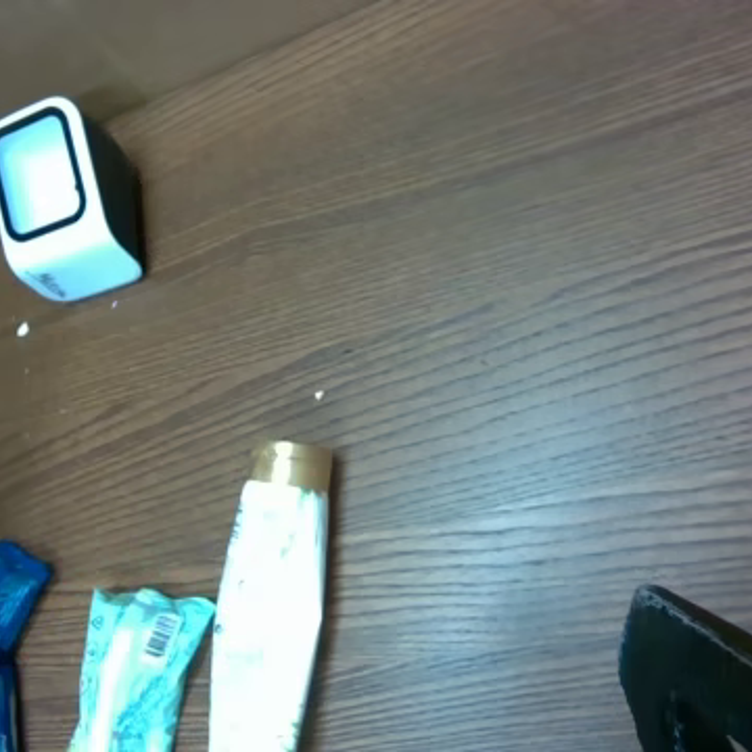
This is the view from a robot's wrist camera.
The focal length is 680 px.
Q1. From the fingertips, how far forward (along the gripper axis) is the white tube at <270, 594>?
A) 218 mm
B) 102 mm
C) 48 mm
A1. A

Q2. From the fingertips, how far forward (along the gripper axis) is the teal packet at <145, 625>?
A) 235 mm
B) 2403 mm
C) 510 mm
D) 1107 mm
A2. A

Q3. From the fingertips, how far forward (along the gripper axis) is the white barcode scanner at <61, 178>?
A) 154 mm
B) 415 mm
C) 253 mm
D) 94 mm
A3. B

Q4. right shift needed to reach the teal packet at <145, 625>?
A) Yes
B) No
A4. B

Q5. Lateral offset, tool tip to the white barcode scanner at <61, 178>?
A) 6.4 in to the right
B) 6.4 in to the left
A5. B

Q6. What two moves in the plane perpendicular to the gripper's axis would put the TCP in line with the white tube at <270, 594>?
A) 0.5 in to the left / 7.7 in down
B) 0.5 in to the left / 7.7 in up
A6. A

